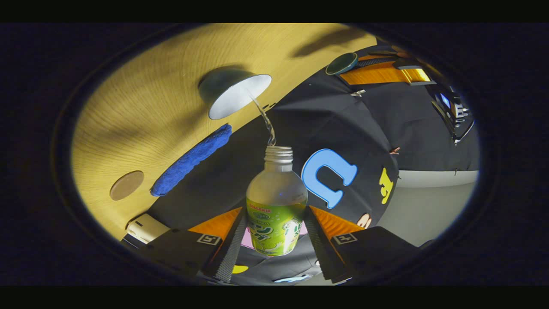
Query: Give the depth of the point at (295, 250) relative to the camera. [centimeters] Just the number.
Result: 49.9
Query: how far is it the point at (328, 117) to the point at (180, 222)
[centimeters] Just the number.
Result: 86.8
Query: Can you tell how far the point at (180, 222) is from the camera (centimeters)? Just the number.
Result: 41.1
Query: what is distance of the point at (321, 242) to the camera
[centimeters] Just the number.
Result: 7.2
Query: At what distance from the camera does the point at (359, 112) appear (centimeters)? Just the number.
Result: 53.3
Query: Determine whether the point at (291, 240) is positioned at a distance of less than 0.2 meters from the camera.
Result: Yes
